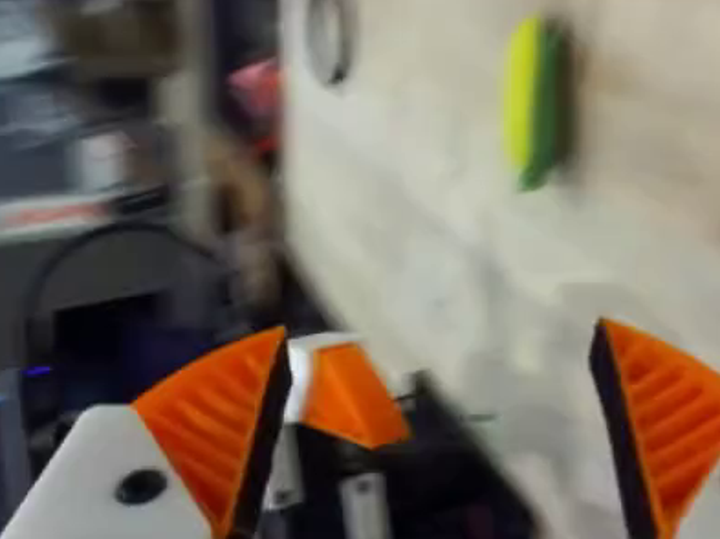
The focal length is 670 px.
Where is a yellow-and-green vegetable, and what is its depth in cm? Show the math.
Pixel: (532, 90)
Opposite edges: (506, 102), (561, 104)
Span in pixels = sqrt((561 - 506)**2 + (104 - 102)**2) = 55 px
Real span ~ 3.1 cm
Distance from the camera = focal length * real span / span in pixels = 670 * 3.1 / 55 = 37.8 cm
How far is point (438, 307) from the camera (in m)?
0.573
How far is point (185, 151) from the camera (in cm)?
224.7
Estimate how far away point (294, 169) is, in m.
0.886
